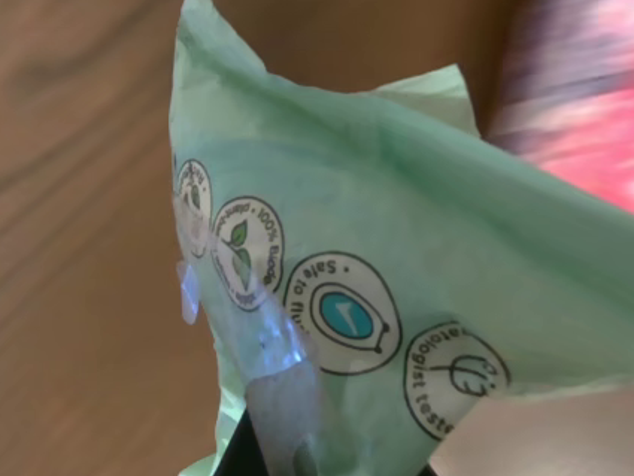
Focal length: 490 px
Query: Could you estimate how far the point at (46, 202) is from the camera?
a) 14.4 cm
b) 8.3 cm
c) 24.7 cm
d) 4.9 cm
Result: c
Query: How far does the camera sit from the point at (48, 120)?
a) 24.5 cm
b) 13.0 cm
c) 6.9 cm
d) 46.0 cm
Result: a
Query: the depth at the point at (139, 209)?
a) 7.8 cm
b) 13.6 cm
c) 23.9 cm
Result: c
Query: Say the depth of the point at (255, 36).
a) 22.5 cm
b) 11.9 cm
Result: a
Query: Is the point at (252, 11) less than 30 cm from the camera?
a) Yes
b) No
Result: a
